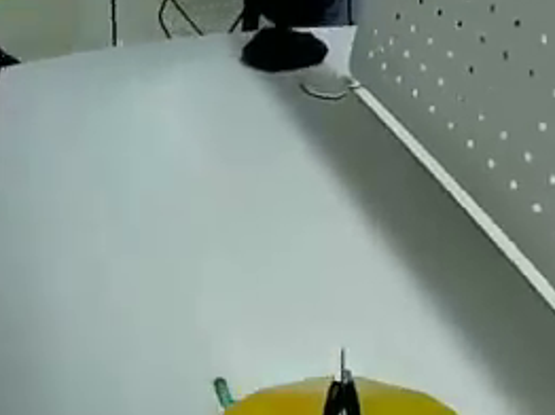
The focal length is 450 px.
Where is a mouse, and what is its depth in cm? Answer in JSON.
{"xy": [278, 49], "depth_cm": 49.5}
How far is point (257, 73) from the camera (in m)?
0.477
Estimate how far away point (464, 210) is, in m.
0.355
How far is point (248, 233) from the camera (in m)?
0.299
